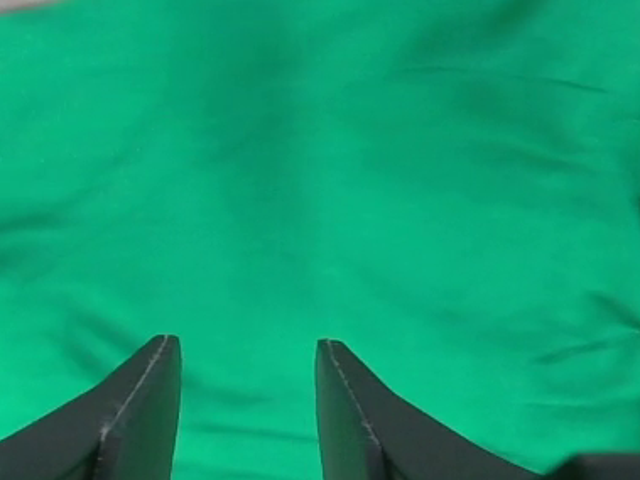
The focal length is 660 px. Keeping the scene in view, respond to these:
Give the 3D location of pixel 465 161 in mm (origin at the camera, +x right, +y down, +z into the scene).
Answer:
(46, -25, 217)

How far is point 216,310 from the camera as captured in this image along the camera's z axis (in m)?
0.243

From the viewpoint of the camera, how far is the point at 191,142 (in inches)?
8.76

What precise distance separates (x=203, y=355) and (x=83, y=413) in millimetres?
156

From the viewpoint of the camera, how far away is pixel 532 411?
0.241 meters

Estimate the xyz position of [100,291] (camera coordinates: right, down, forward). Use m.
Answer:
(-0.083, 0.020, 0.244)

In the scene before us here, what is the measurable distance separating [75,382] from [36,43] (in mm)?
131

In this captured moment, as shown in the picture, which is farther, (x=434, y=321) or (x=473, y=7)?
(x=434, y=321)

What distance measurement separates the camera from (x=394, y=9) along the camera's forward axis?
0.203 meters

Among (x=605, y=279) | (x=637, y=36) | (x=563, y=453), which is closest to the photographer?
(x=637, y=36)

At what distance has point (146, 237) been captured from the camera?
235 mm

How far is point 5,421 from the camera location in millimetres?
269

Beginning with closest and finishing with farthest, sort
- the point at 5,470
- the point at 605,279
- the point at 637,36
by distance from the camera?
the point at 5,470 < the point at 637,36 < the point at 605,279

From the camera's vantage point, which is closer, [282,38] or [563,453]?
[282,38]

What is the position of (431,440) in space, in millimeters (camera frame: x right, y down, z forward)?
(15, 27, 90)

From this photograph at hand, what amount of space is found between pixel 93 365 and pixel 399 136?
147 millimetres

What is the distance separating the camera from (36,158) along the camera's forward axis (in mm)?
226

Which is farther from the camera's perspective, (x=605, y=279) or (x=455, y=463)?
(x=605, y=279)

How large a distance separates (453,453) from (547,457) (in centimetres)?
18.3

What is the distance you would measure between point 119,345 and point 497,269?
0.468 ft

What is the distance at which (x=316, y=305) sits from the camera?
23.8 cm

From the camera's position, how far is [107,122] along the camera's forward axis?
0.727 feet

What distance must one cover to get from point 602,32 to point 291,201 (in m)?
0.105
